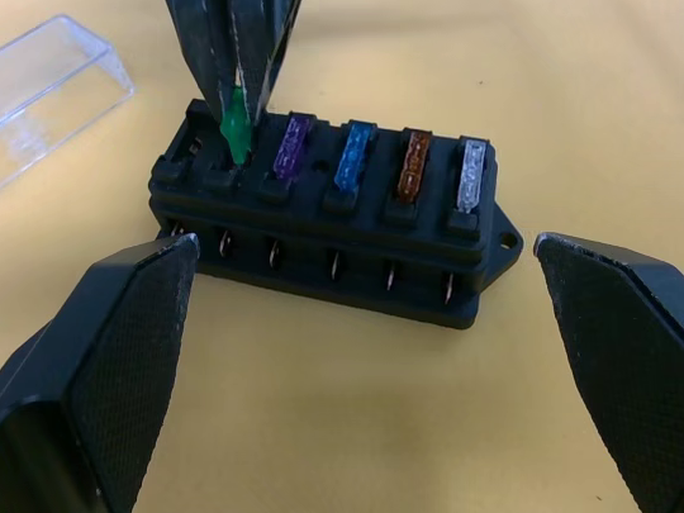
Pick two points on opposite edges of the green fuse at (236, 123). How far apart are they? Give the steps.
Physical size ~ 2.2 cm
Endpoints: (236, 86), (236, 164)
Apparent size = 164 - 86 = 78 px
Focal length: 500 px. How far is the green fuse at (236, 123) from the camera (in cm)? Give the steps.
Distance = focal length * physical size / apparent size = 500 * 2.2 / 78 = 14.1 cm
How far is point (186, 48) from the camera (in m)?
0.120
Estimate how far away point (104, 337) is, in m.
0.062
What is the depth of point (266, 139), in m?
0.144
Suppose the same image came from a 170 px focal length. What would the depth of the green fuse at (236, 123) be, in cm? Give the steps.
Distance = focal length * physical size / apparent size = 170 * 2.2 / 78 = 4.8 cm
